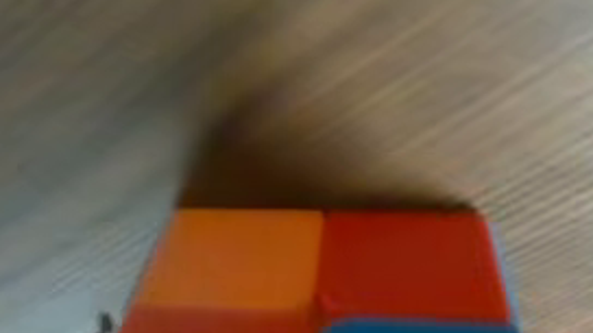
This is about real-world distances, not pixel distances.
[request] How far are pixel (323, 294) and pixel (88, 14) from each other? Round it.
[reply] 2 in
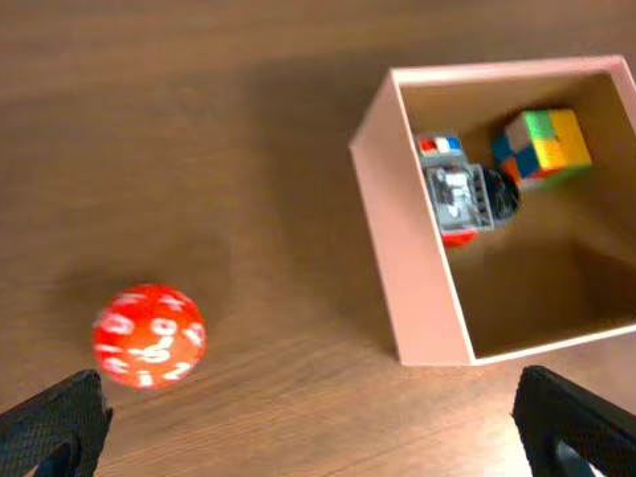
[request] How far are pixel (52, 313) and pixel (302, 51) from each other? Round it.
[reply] 12 in
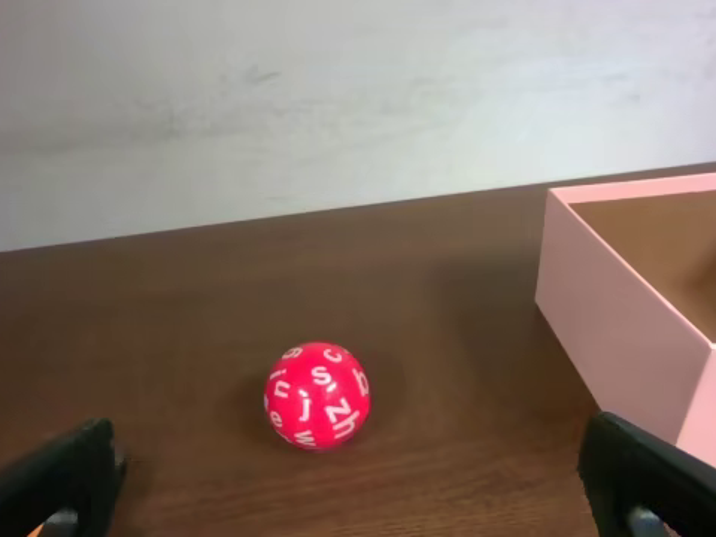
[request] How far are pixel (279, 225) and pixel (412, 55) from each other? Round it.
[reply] 10 in
